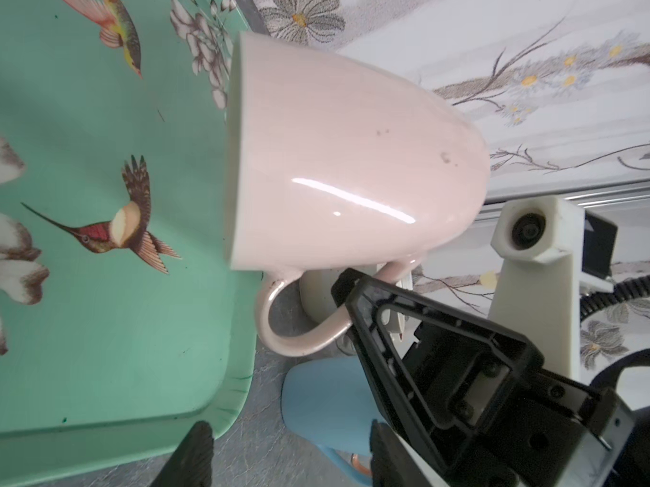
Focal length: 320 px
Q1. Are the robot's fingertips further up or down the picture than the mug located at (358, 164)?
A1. down

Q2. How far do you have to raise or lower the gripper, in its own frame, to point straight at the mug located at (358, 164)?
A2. 66 mm up

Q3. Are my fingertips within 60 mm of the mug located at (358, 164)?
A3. no

